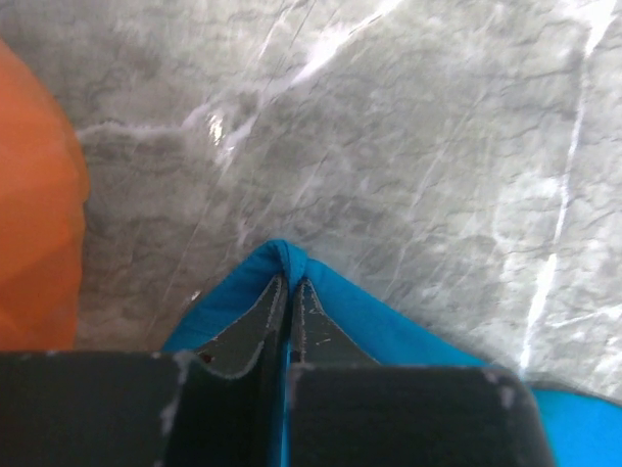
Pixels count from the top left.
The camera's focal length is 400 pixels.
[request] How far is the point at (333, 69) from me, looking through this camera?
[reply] I'd say 14.2 cm.
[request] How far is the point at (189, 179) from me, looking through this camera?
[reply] I'd say 14.5 cm.
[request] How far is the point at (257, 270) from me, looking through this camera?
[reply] I'd say 15.1 cm.
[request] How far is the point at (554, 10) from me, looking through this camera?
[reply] I'd say 14.6 cm.
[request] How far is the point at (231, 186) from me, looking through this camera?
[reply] I'd say 14.7 cm.
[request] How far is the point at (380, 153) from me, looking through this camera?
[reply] I'd say 15.1 cm.
